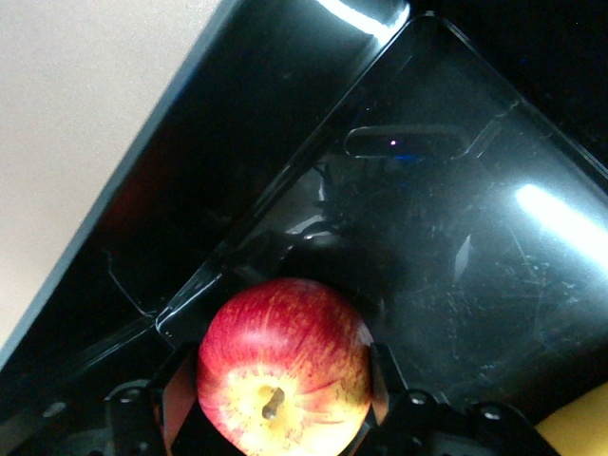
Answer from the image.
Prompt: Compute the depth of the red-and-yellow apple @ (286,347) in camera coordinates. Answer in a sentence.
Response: Looking through the camera, the red-and-yellow apple @ (286,347) is about 12.5 cm away.

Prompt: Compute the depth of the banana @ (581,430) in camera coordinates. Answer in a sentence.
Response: Looking through the camera, the banana @ (581,430) is about 14.9 cm away.

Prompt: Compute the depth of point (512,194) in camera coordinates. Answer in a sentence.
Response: Looking through the camera, point (512,194) is about 15.5 cm away.

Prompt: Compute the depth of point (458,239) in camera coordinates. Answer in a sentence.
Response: Looking through the camera, point (458,239) is about 16.6 cm away.

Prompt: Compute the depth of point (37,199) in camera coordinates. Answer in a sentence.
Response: Looking through the camera, point (37,199) is about 22.8 cm away.

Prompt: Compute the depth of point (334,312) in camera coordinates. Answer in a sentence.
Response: Looking through the camera, point (334,312) is about 13.8 cm away.

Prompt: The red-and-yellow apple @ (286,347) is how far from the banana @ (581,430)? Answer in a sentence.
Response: The 3D distance between the banana @ (581,430) and the red-and-yellow apple @ (286,347) comes to 12.8 cm.

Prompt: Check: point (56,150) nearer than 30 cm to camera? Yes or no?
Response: yes

